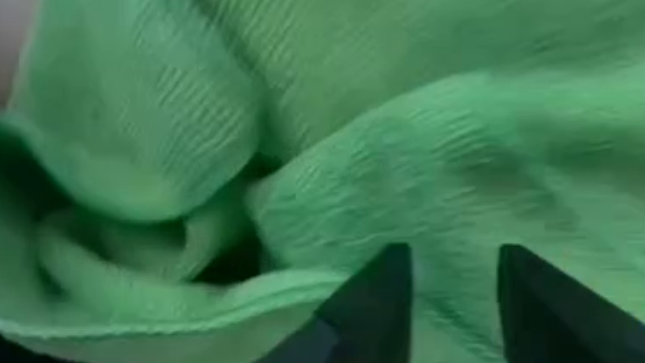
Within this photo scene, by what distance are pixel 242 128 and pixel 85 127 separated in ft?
0.174

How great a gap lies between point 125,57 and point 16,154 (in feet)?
0.133

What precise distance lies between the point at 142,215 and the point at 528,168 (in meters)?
0.096

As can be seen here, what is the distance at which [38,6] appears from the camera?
158mm

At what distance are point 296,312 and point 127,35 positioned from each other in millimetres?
72

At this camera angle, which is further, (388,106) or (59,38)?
(59,38)

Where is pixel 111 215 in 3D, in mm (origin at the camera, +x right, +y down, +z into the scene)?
(-54, 9, 155)

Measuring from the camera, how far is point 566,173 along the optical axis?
0.366 feet

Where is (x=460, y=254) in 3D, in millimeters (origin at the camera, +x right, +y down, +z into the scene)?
(29, 16, 116)

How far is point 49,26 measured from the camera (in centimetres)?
15.7

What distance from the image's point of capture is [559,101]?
10.8cm

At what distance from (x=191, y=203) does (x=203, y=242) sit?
0.014 meters

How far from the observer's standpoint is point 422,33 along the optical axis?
117 mm

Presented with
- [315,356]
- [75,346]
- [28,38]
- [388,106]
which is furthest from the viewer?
[28,38]

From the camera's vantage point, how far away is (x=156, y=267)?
15.9 cm

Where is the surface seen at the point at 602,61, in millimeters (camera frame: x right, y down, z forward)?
(58, -25, 109)

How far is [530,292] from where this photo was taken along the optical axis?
8.0 cm

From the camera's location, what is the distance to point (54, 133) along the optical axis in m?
0.153

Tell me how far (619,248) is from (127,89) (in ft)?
0.396

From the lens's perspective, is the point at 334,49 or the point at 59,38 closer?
the point at 334,49

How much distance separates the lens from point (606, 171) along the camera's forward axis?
111 millimetres

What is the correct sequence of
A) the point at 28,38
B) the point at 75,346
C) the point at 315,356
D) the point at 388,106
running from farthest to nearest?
the point at 28,38
the point at 75,346
the point at 388,106
the point at 315,356

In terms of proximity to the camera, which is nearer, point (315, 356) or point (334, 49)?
point (315, 356)
